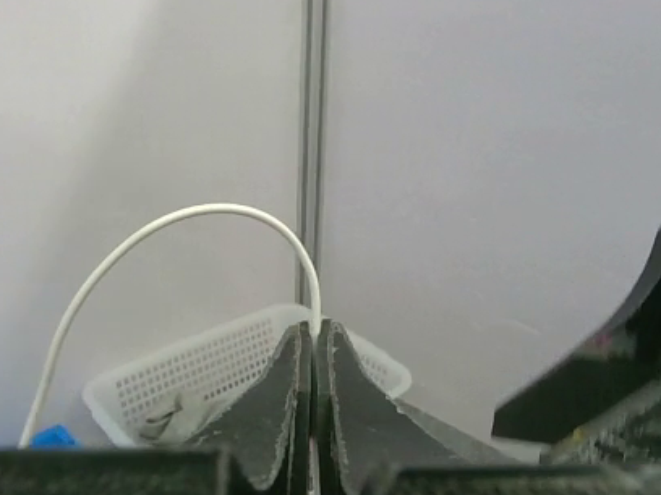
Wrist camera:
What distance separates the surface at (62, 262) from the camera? The surface at (62, 262) has a depth from the camera of 27.8 inches.
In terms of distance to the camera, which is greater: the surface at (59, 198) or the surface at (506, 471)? Of the surface at (59, 198) and the surface at (506, 471), the one sitting further away is the surface at (59, 198).
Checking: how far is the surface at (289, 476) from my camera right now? The estimated depth of the surface at (289, 476) from the camera is 2.6 inches.
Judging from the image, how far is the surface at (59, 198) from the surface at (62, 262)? The real-world distance between the surface at (59, 198) and the surface at (62, 262) is approximately 3.0 inches.
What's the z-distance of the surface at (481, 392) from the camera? From where the picture was taken, the surface at (481, 392) is about 35.0 inches away.
